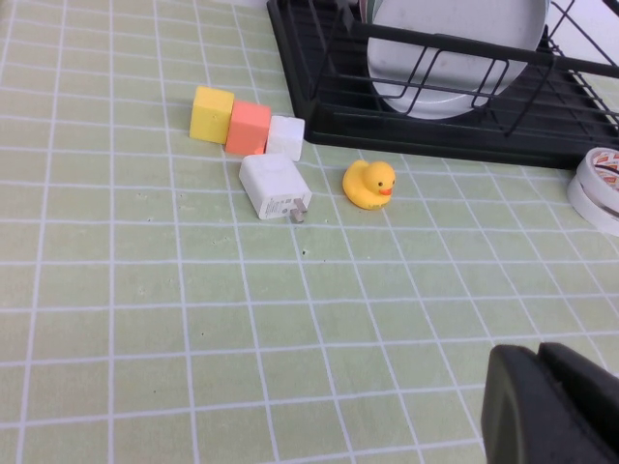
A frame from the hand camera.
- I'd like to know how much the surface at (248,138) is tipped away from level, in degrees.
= 86
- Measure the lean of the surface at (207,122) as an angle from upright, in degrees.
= 3
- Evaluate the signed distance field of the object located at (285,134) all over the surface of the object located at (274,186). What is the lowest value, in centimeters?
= 2.7
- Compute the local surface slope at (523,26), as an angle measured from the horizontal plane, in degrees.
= 85
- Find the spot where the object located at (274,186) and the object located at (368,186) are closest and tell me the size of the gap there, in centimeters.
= 4.8
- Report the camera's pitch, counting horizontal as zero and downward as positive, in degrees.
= 44
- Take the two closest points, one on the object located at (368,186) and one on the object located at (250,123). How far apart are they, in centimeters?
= 7.7
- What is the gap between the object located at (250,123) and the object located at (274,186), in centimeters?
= 2.6
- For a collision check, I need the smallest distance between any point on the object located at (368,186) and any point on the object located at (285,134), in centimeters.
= 4.5
